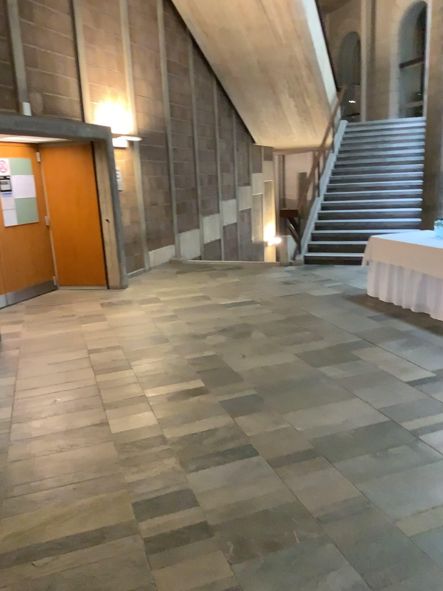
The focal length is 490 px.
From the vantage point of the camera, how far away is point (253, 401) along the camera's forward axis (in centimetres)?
342

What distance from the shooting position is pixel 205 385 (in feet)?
12.2

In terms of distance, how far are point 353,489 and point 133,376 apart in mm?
2057

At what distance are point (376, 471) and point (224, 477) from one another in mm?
793

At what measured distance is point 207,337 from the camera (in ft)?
15.9

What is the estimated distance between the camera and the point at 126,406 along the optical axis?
3.43m

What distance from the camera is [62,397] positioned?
3.62 metres

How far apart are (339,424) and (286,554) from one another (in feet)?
3.71

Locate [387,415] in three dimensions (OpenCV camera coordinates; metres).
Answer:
(1.05, 0.77, 3.13)

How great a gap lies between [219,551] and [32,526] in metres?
0.89

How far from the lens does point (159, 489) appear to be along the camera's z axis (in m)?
2.50

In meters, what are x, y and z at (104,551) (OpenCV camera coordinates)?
(-0.51, 1.10, 2.10)

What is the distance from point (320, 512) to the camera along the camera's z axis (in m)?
2.28

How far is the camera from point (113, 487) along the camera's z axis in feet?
8.32

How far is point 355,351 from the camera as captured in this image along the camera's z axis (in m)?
4.30

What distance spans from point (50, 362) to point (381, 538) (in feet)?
10.3

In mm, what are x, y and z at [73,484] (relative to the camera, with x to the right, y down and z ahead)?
(-775, 996, 2568)
